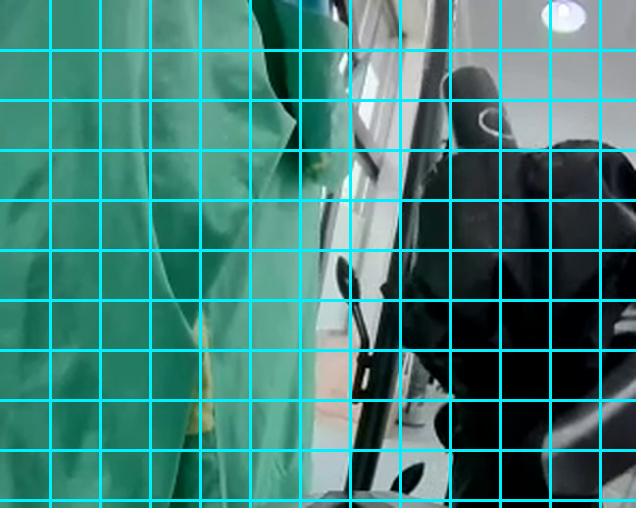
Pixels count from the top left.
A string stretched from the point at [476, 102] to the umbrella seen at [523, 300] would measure 118 mm.
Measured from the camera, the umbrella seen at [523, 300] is 91 mm away.
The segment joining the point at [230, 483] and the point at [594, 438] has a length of 270 mm.
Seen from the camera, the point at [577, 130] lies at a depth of 3715 mm.
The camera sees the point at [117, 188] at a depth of 79 mm.
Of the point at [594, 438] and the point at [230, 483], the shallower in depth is the point at [594, 438].
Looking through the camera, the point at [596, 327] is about 83 mm away.
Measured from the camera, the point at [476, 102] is 160 mm away.
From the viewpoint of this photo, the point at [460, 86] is 169 mm away.
